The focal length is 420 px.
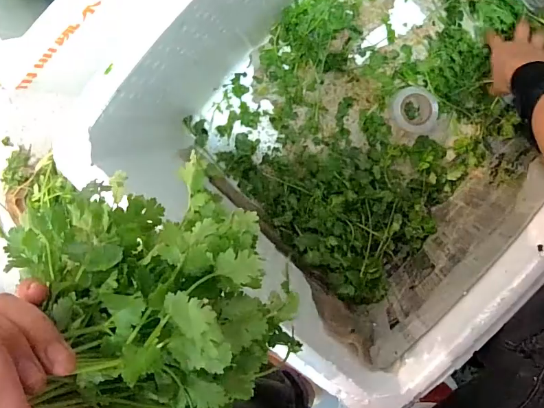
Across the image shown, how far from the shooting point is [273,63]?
585mm

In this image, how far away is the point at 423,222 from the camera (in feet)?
1.98

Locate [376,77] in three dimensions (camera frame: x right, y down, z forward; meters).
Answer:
(0.147, -0.187, 0.583)

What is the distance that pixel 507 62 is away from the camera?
18.47 inches

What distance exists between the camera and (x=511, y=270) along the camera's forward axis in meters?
0.36

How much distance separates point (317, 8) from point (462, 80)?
0.774ft

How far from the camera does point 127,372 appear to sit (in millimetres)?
165

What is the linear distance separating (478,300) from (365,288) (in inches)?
8.49

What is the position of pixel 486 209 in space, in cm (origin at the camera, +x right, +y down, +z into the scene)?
(26.9, 0.4, 48.4)

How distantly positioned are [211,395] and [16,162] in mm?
622

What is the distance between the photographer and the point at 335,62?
0.58 metres

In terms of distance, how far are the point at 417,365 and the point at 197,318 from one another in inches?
11.10

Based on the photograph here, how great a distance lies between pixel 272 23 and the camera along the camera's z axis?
0.56m

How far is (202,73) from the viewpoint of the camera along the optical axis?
525 mm

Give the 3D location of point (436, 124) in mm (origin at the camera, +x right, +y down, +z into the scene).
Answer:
(241, -122, 586)

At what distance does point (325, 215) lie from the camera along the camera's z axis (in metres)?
0.59

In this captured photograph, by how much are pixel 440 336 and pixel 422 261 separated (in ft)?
0.55
